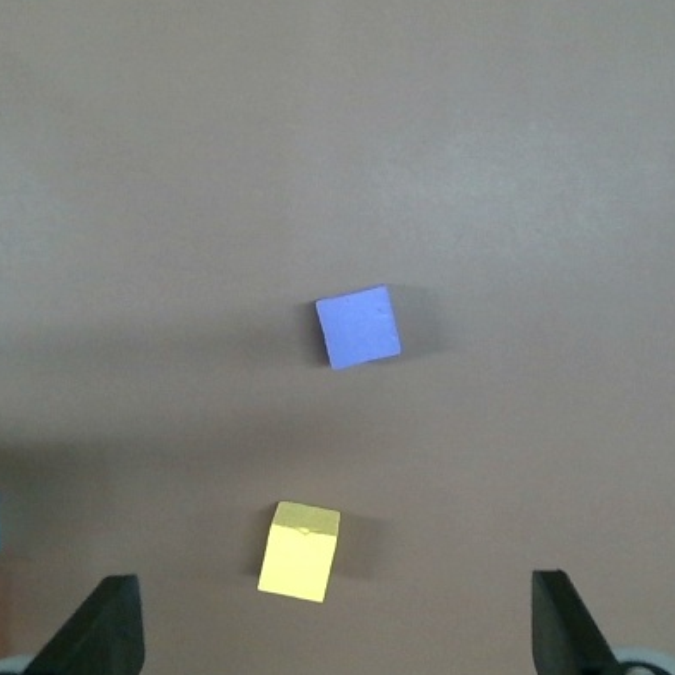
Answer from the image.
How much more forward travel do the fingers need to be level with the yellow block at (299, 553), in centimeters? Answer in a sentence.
Projected onto the approach axis, the distance from the fingertips to the yellow block at (299, 553) comes to 39.4 centimeters.
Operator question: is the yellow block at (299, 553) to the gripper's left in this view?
yes
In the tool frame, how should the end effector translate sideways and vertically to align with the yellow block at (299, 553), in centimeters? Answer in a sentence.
Aligning the claw with the yellow block at (299, 553) in the tool frame takes 5.7 centimeters left and 17.1 centimeters down.
